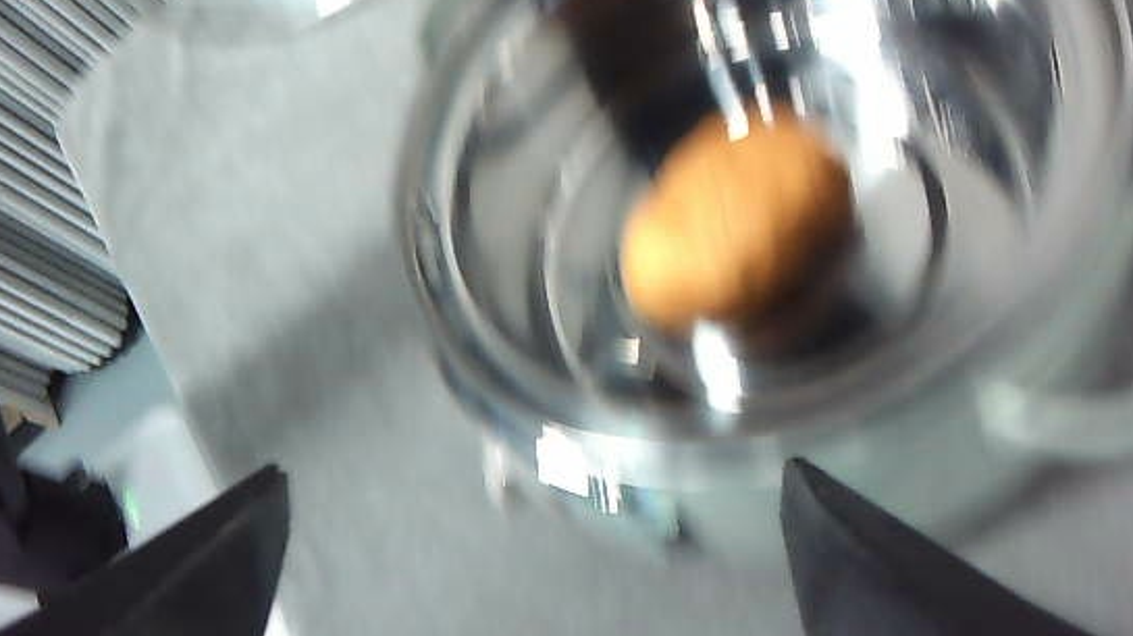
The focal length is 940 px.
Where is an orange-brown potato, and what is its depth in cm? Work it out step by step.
Location: (739, 217)
Edges: (646, 318), (814, 131)
Apparent span = √((814 - 646)² + (318 - 131)²) = 251 px
Physical span ≈ 9.0 cm
Depth = focal length · physical span / apparent span = 940 · 9.0 / 251 = 33.7 cm
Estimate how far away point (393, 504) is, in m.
0.453
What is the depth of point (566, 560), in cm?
40.4
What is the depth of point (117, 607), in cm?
8.6
